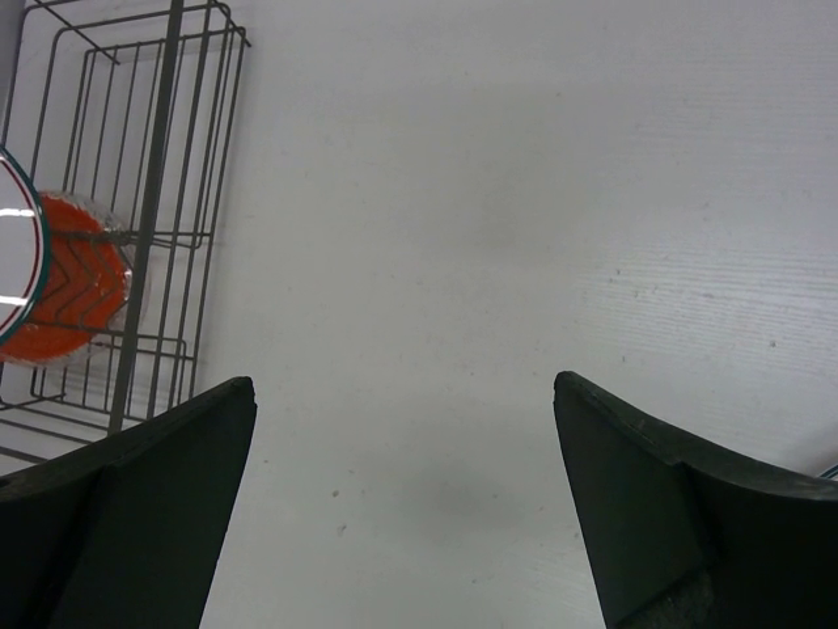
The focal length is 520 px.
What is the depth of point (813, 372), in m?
0.306
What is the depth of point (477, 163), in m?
0.394
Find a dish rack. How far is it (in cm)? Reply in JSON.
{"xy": [121, 104], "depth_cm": 53.7}
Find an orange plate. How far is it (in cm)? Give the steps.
Pixel: (85, 281)
Opposite edges: (53, 358), (91, 215)
Apparent span = √((91 − 53)² + (358 − 215)²) = 148 px
True span ≈ 13.7 cm
Distance from the camera = focal length × true span ÷ apparent span = 520 × 13.7 ÷ 148 = 48.1 cm
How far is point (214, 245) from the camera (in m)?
0.477
